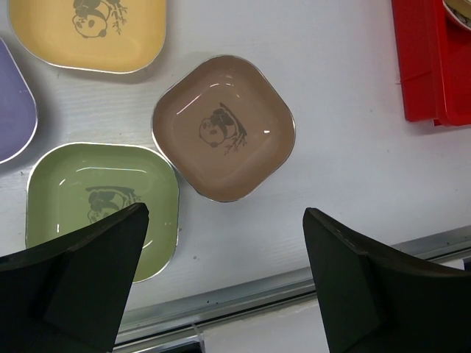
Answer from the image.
gripper tip distance to the lavender dish at (x=13, y=111): 0.276 m
lateral correction for the dusty pink dish at (x=223, y=137): Left by 0.010 m
fingertip approach offset of the dusty pink dish at (x=223, y=137): 0.177 m
